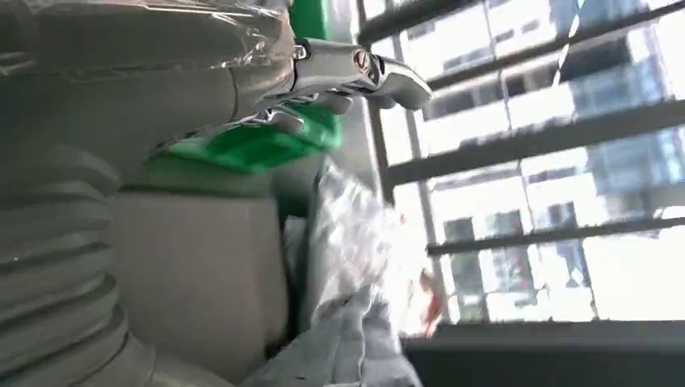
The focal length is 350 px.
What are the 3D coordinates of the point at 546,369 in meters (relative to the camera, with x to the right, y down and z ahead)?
(0.120, 0.106, 0.207)

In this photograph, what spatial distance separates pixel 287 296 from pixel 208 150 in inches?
6.50

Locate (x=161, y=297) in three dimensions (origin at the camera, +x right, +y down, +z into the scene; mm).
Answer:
(-125, 69, 230)

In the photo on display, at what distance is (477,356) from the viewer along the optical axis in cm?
22.8

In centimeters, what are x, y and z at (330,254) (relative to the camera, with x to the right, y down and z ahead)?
(-1.9, 6.6, 38.5)

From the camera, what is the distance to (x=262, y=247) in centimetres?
33.6

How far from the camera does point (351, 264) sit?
1.293ft

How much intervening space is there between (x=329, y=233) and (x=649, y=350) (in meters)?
0.284

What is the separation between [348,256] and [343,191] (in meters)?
0.092

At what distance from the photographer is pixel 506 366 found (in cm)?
21.8

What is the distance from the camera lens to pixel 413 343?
0.261 meters

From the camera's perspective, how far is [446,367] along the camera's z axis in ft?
0.771

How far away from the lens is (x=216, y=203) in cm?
29.2

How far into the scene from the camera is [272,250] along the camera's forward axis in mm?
347

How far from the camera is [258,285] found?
319 millimetres

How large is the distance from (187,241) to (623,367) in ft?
0.944

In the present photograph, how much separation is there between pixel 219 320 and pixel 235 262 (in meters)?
0.050

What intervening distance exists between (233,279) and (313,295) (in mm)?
101
